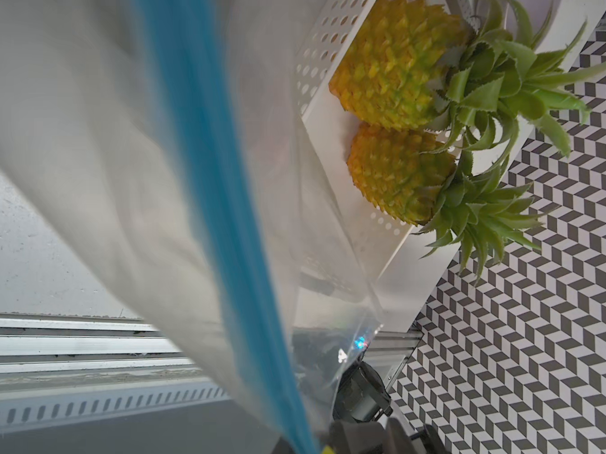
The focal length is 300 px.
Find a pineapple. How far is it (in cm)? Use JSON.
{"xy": [421, 185], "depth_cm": 30.8}
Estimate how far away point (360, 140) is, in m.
0.359
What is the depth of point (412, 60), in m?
0.236
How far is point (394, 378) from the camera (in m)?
0.808
